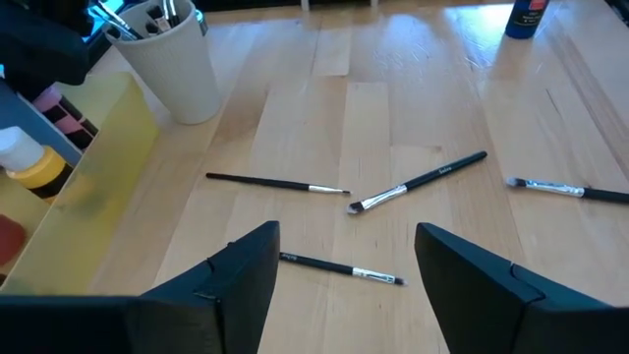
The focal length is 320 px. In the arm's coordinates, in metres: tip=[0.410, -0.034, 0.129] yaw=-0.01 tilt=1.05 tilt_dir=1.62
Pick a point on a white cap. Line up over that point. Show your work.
White cap: pixel (21, 148)
Where the gripper would land: (353, 337)
Gap right in the picture ≈ -0.225 m
Gap up in the picture ≈ 0.104 m
Picture right, in the arm's axes = (cos(yaw), sin(yaw)) = (cos(-0.01), sin(-0.01)) = (1.000, -0.010)
Picture up, in the arm's axes = (-sin(yaw), cos(yaw)) = (0.010, 1.000)
Move = gap right × picture right + gap up × picture up = -0.225 × (1.000, -0.010) + 0.104 × (0.010, 1.000) = (-0.224, 0.106) m
Goal = tip + move = (0.410, -0.034) + (-0.224, 0.106) = (0.186, 0.072) m
Distance to move = √((-0.224)² + 0.106²) = 0.248 m
Lined up before moving (within 0.02 m)? 0.248 ≥ 0.02, so no
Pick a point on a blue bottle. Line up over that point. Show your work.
Blue bottle: pixel (525, 19)
Where the gripper would land: (353, 337)
Gap right in the picture ≈ 0.224 m
Gap up in the picture ≈ 0.324 m
Picture right, in the arm's axes = (cos(yaw), sin(yaw)) = (cos(-0.01), sin(-0.01)) = (1.000, -0.010)
Picture up, in the arm's axes = (-sin(yaw), cos(yaw)) = (0.010, 1.000)
Move = gap right × picture right + gap up × picture up = 0.224 × (1.000, -0.010) + 0.324 × (0.010, 1.000) = (0.227, 0.322) m
Goal = tip + move = (0.410, -0.034) + (0.227, 0.322) = (0.637, 0.288) m
Distance to move = √(0.227² + 0.322²) = 0.394 m
Lined up before moving (within 0.02 m)? 0.394 ≥ 0.02, so no
